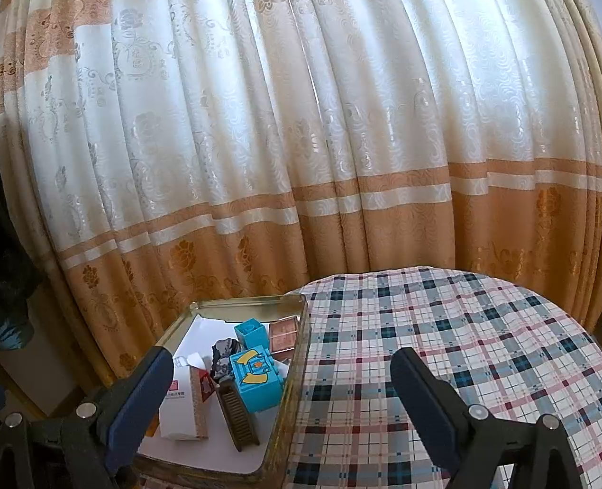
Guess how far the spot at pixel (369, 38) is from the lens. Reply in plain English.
It's roughly 45.9 centimetres from the lens.
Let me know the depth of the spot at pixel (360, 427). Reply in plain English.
About 24.6 centimetres from the camera.
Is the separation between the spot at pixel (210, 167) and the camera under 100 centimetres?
yes
